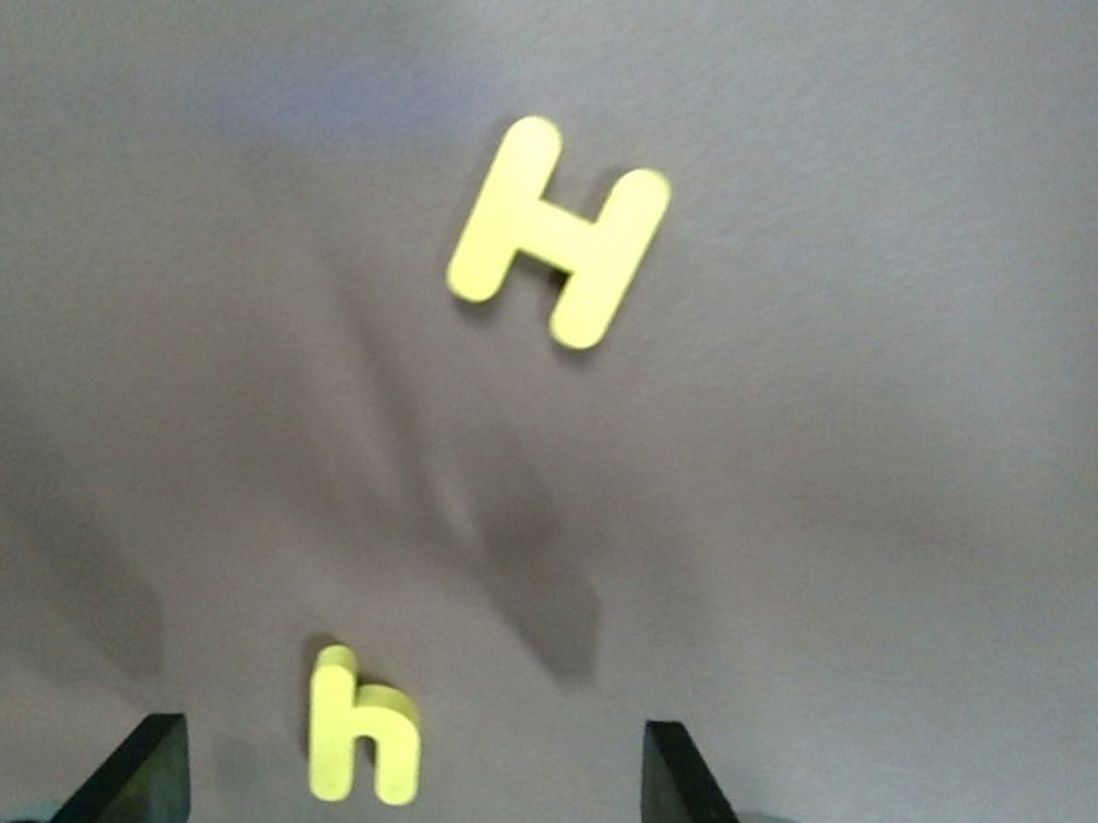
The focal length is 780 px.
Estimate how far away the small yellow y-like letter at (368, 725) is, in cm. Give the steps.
Real size ≈ 2.3 cm
Edges: (309, 725), (421, 725)
Size in the image = 421 − 309 = 112 px
Depth = focal length × real size ÷ size in the image = 780 × 2.3 ÷ 112 = 16.0 cm
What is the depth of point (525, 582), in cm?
15.7
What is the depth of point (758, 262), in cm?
13.6
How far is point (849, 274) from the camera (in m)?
0.135
